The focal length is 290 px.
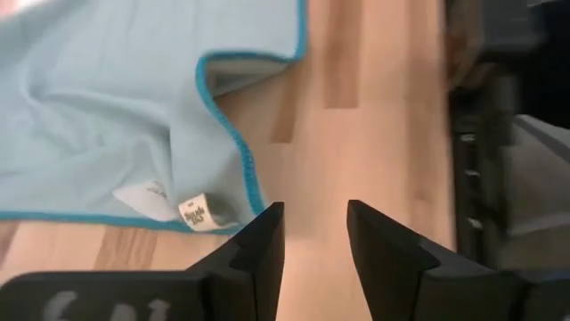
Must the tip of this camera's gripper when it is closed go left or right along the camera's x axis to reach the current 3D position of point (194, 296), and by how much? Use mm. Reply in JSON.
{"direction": "left", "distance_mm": 22}

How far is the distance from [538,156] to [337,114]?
0.358 ft

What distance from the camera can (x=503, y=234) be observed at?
0.148 meters

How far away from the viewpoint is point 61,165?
0.241m

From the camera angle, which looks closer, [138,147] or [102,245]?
[102,245]

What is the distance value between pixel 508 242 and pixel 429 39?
0.454 feet

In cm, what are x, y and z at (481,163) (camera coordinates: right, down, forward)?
(11.0, 0.0, 16.3)

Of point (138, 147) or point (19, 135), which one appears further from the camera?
point (19, 135)

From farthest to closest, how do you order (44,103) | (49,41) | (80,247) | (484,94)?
(49,41), (44,103), (80,247), (484,94)

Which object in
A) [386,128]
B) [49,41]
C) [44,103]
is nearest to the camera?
[386,128]

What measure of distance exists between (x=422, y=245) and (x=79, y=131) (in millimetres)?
283

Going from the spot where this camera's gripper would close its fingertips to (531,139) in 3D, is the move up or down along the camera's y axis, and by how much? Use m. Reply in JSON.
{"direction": "up", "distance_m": 0.030}

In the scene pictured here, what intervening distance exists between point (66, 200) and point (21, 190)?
0.170ft

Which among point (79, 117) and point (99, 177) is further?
point (79, 117)

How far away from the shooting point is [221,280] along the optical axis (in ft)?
0.136

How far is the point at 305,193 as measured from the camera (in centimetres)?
18.3

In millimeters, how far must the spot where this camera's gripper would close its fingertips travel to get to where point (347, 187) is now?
74

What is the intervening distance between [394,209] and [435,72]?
97 mm

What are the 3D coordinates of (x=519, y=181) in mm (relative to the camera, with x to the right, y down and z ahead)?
(114, 9, 140)

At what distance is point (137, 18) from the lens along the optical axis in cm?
28.4

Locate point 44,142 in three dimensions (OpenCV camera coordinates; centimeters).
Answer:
(-21.8, -1.9, 25.5)

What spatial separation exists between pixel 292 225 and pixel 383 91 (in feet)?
0.354

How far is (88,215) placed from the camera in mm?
217

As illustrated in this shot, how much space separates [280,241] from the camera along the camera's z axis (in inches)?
3.67

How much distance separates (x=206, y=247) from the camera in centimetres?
18.6

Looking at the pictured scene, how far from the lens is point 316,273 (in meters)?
0.166

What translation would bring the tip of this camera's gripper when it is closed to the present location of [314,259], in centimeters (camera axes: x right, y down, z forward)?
(0.6, 3.6, 5.9)
